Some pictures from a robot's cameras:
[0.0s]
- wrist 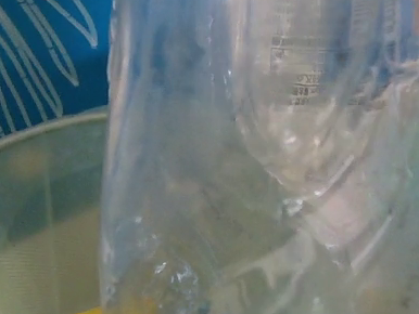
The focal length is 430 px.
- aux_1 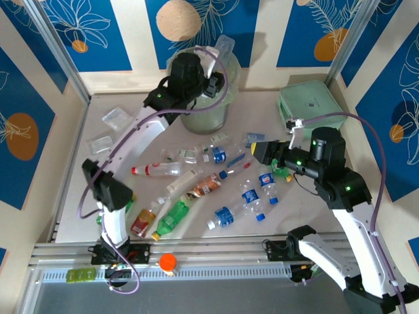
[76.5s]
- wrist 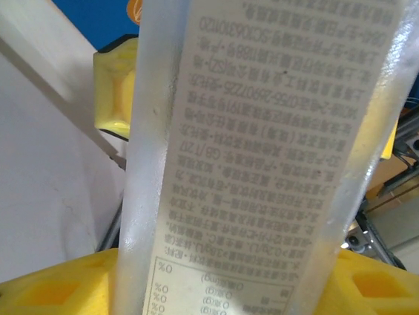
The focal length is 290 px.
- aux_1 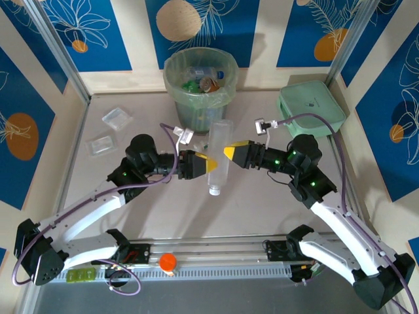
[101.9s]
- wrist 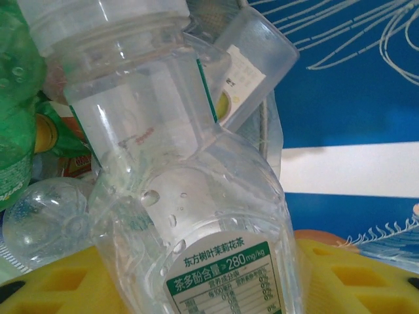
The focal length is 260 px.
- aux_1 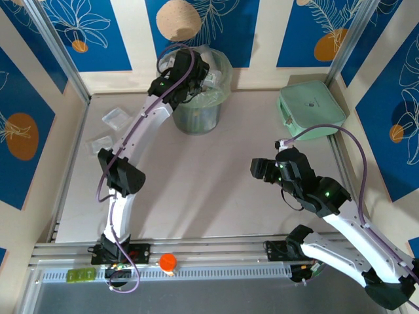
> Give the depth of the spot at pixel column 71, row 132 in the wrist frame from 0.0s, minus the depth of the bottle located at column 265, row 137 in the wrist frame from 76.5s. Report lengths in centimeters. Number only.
29.2
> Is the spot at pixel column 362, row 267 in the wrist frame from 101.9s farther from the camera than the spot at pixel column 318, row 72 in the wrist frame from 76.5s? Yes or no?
yes
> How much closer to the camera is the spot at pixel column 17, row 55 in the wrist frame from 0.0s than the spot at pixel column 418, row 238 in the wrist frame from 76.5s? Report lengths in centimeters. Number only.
90.2
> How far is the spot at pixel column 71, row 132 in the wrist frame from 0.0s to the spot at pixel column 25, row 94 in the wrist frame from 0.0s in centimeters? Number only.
6.9
